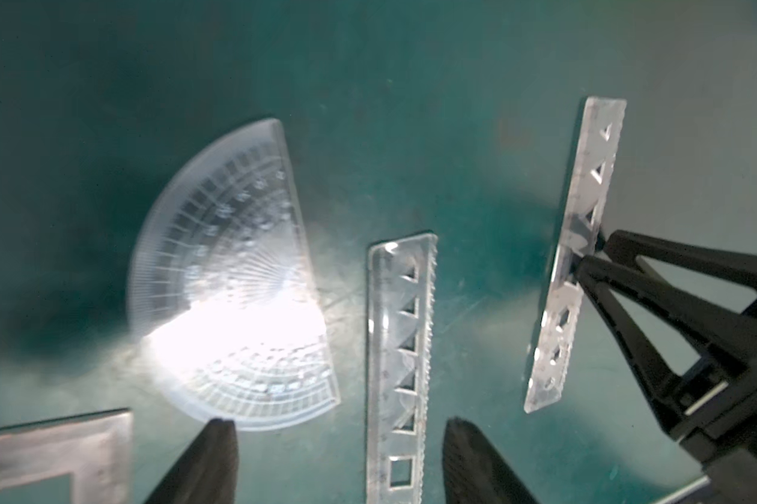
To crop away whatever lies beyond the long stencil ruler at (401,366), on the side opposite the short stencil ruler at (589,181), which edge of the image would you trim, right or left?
left
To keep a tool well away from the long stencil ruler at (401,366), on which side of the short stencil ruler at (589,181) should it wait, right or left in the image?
right
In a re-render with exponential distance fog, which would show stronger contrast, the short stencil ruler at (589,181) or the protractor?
the protractor
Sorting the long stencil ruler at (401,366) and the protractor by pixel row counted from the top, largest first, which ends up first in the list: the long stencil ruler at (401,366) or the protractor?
the long stencil ruler
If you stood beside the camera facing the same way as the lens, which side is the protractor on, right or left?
left
